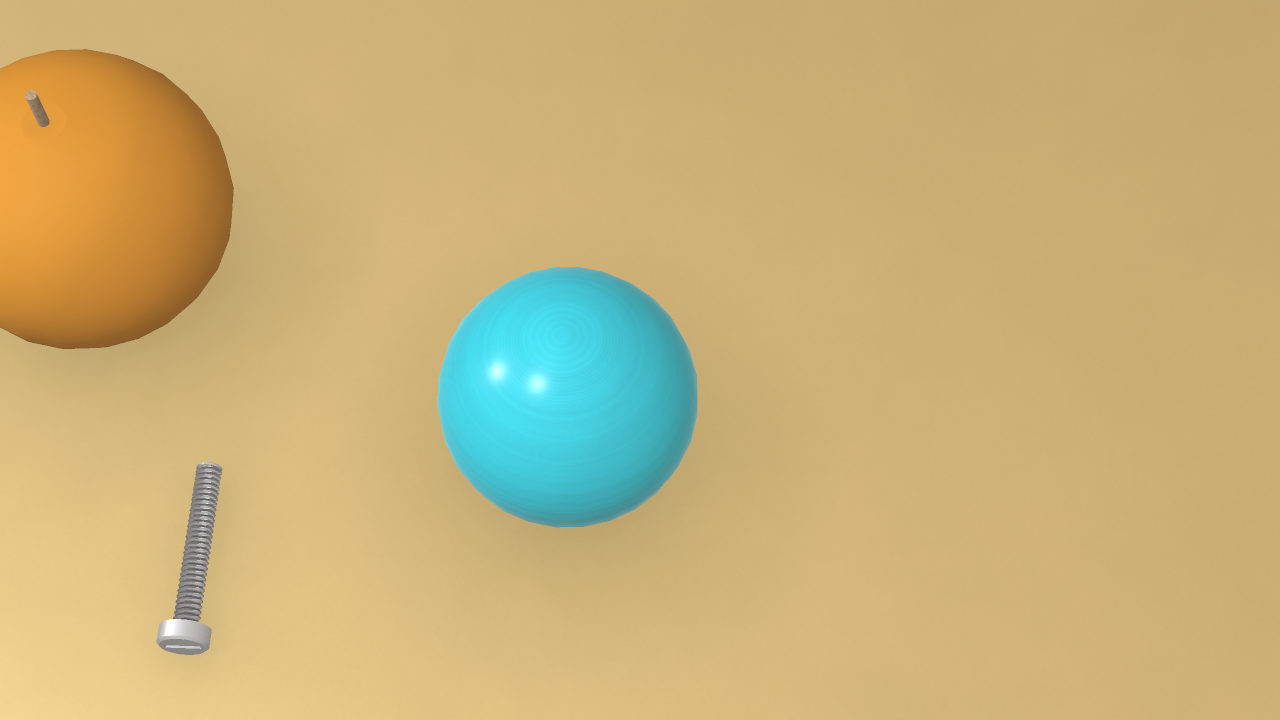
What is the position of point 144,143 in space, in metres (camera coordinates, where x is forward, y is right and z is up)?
(0.450, -0.107, 0.047)

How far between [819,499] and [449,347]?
0.303 feet

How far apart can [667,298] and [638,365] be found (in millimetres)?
69

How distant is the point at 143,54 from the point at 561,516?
0.597 ft

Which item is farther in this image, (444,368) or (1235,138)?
(1235,138)

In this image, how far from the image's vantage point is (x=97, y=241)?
1.458 ft

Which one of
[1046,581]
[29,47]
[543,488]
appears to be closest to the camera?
[543,488]

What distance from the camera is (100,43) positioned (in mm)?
534

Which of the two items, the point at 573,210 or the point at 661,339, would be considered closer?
the point at 661,339

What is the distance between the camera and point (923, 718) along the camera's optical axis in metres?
0.447

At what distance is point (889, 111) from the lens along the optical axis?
0.520m

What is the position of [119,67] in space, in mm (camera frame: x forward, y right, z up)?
(461, -116, 65)

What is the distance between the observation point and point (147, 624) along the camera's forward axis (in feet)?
1.509

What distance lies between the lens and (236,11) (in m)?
0.538

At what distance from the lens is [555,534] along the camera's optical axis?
0.469m

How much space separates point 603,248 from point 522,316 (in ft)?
0.246

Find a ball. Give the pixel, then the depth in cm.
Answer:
[567,397], 42.4 cm

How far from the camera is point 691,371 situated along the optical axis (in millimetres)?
445
